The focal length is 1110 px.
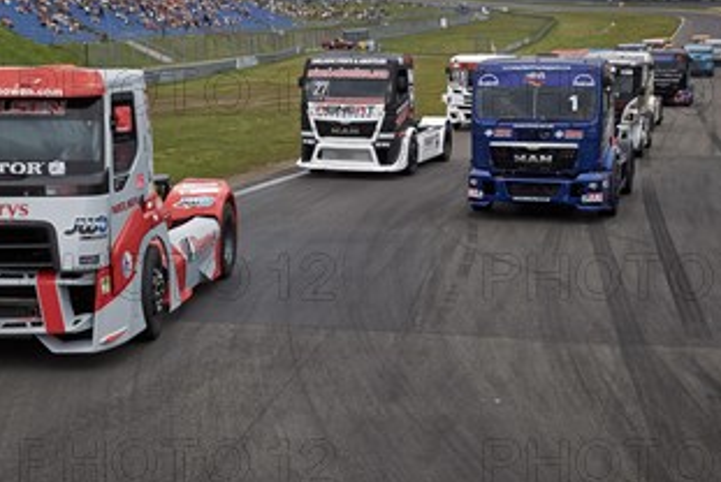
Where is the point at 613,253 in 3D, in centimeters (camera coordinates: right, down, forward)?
(344, 16, 1574)

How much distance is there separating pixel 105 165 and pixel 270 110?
3231cm

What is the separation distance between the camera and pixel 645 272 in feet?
47.3

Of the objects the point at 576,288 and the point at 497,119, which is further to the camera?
the point at 497,119

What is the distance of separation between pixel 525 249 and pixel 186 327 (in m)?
6.31

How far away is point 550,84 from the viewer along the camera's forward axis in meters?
18.7

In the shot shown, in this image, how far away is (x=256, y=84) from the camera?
53493 millimetres

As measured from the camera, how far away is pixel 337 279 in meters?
13.7

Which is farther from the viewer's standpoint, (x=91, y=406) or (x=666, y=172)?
(x=666, y=172)

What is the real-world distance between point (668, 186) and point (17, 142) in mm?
16146

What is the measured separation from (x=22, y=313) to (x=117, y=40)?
5279 centimetres

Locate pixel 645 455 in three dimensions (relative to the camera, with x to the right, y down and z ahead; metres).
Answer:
(1.95, 1.46, 8.04)

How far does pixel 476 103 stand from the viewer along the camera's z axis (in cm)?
1891

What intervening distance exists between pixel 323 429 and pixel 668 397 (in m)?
2.94

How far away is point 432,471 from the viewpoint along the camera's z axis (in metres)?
7.59

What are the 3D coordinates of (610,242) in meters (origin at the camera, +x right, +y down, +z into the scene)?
(3.61, 0.00, 16.62)

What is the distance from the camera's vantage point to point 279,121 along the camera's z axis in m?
37.2

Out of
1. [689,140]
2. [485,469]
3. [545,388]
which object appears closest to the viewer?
[485,469]

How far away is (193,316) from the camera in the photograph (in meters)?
11.7

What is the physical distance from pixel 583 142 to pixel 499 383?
9319 millimetres

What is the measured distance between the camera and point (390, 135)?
78.6ft

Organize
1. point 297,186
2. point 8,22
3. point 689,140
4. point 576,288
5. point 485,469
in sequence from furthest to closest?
point 8,22 → point 689,140 → point 297,186 → point 576,288 → point 485,469
